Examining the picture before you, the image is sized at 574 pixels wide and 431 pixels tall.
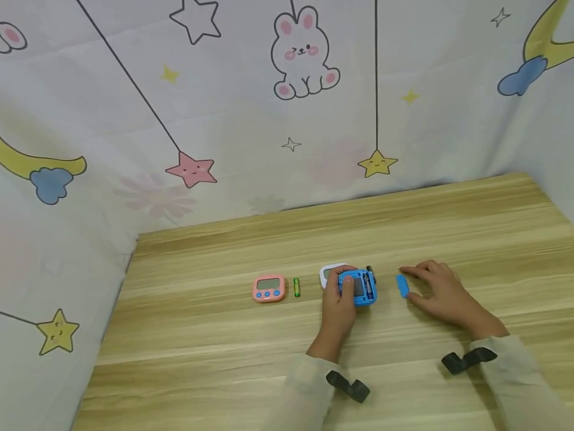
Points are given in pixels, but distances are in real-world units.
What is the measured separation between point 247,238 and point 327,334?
1.073 feet

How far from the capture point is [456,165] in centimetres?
67.0

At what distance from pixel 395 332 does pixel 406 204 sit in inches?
12.60

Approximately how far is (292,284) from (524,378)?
0.396 metres

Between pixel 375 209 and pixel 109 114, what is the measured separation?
1.889 ft

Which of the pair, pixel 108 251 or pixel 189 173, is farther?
pixel 108 251

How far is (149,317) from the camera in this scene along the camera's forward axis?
0.635 meters

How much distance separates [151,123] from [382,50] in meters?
0.419

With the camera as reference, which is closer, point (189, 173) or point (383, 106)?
point (383, 106)

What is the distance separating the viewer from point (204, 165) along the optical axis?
0.620 metres

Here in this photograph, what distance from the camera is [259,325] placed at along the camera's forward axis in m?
0.579

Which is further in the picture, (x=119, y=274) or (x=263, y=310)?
(x=119, y=274)

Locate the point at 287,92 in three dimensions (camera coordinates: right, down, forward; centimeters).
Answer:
(0.2, -23.5, 50.6)

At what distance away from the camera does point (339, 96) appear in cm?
52.9

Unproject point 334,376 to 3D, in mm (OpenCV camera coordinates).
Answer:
(72, 269, 438)

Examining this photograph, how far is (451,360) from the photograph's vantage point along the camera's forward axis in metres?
0.439

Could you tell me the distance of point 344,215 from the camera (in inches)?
27.51

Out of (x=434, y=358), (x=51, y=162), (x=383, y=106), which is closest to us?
(x=434, y=358)

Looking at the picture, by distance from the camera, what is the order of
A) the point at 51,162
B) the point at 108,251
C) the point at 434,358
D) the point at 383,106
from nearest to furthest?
1. the point at 434,358
2. the point at 383,106
3. the point at 51,162
4. the point at 108,251

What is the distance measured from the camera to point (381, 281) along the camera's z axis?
582mm

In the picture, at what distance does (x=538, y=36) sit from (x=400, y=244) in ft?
1.467

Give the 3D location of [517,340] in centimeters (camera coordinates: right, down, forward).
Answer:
(34.1, 20.5, 41.9)

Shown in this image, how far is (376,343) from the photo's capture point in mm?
510
